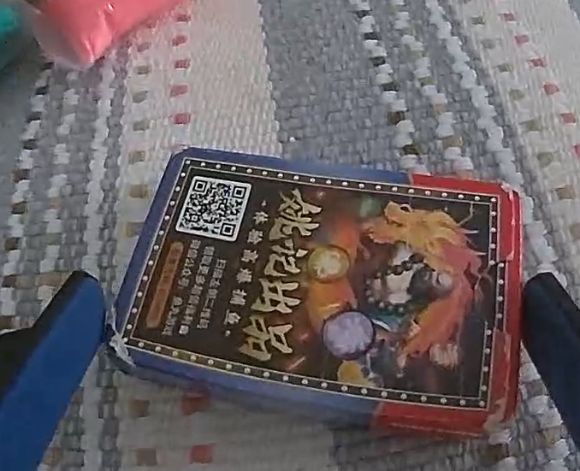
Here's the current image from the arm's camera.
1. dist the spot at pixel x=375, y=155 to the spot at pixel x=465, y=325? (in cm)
6.4 centimetres
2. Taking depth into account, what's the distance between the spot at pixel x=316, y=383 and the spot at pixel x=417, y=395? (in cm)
2.0 centimetres
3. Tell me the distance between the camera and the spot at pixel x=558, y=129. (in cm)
14.9 centimetres
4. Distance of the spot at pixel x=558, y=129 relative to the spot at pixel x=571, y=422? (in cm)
10.0 centimetres
